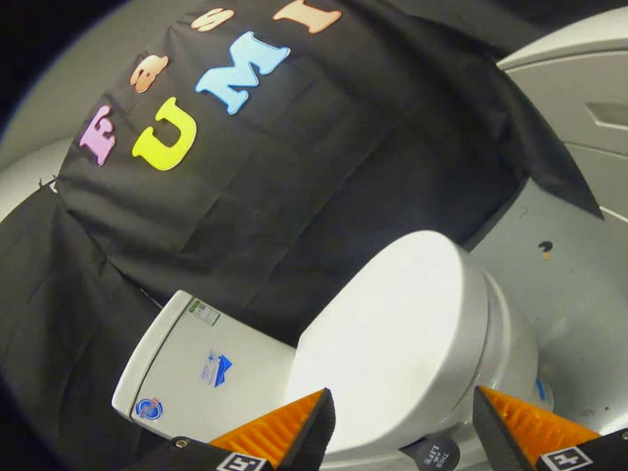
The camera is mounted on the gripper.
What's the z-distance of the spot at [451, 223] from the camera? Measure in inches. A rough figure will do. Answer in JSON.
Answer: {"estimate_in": 41}
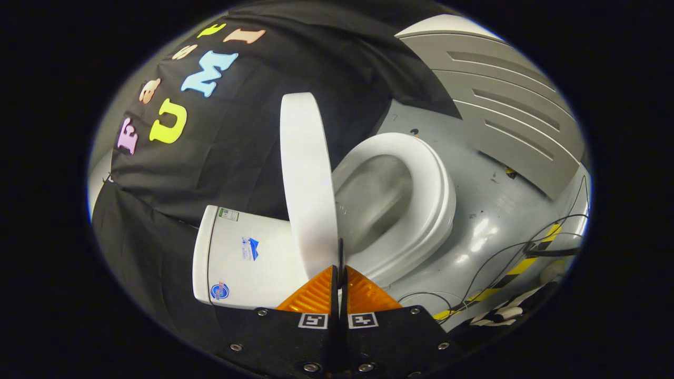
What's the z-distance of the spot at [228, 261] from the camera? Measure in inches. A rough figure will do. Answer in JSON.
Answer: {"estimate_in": 13}
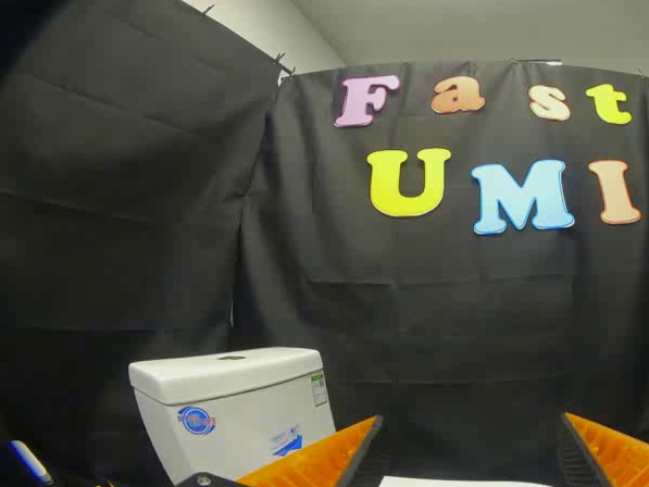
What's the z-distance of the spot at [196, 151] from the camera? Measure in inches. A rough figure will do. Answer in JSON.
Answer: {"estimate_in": 50}
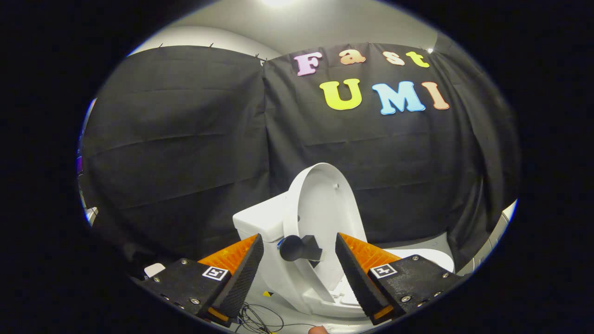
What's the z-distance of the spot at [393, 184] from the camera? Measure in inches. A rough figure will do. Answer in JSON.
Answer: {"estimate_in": 36}
